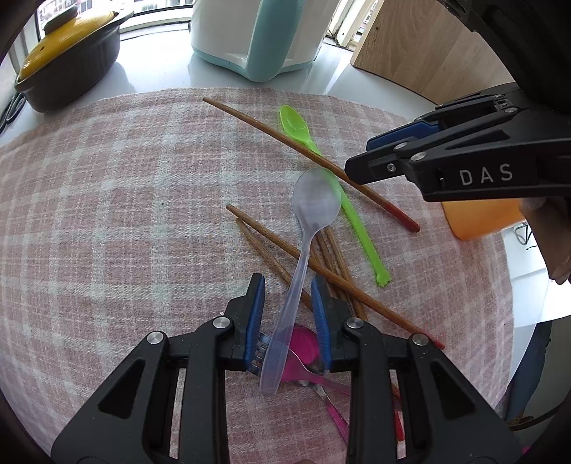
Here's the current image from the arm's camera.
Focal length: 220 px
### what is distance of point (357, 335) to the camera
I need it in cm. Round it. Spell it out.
seven centimetres

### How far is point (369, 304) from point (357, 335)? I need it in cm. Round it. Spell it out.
eight centimetres

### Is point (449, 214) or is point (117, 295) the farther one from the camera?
point (449, 214)

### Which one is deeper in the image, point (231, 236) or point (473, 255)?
point (473, 255)

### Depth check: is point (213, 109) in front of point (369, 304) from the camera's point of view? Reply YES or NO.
NO

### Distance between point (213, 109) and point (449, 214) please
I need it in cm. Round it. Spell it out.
twenty-seven centimetres

